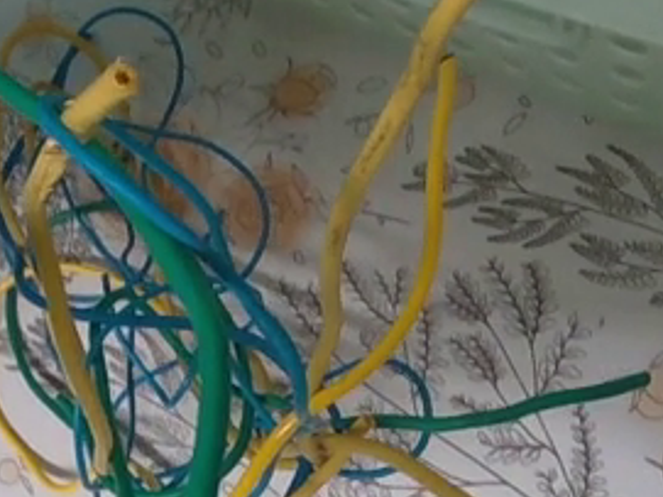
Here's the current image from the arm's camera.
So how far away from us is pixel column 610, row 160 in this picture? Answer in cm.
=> 27.4
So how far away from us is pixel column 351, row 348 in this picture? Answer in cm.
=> 27.4
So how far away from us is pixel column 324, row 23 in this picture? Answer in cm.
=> 30.9
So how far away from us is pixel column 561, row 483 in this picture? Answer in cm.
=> 25.1
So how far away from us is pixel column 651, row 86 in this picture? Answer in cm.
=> 24.1
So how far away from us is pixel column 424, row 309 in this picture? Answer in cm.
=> 27.3
